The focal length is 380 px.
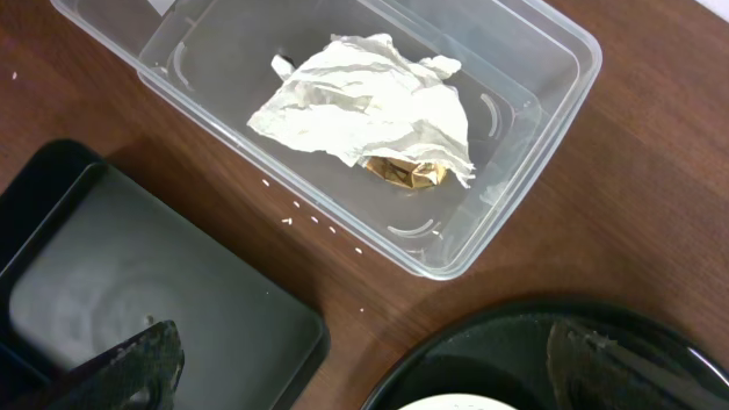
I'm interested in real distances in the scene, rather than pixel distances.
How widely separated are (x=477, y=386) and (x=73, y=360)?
13.12 inches

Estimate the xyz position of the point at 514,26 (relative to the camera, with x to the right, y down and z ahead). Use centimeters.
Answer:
(11.0, -13.0, 27.3)

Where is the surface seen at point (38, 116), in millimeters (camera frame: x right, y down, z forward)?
(-294, -80, 340)

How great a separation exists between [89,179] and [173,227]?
87mm

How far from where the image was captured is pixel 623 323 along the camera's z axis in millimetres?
308

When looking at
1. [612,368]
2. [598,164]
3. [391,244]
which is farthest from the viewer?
[598,164]

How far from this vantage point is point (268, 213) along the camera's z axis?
0.328 metres

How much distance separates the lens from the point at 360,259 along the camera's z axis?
1.059 feet

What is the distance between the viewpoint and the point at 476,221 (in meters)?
0.320

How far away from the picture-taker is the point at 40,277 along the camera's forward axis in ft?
1.042

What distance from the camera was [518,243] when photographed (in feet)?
1.068

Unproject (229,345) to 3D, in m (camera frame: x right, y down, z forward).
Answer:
(-0.112, 0.116, 0.312)

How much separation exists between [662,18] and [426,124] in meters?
0.268

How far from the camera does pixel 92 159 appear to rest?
0.331 m

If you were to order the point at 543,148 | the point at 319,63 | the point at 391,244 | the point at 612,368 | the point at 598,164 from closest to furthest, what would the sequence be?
the point at 612,368 < the point at 543,148 < the point at 319,63 < the point at 391,244 < the point at 598,164

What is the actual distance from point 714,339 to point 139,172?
0.517 metres

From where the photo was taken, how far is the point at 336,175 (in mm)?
329

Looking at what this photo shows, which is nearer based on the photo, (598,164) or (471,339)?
(471,339)

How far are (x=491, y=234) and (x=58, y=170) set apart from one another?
35.9 cm

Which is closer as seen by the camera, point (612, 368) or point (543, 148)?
point (612, 368)

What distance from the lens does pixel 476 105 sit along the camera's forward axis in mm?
338

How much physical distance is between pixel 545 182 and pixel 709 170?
0.153 meters

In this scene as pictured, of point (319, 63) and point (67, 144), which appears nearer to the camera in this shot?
point (319, 63)
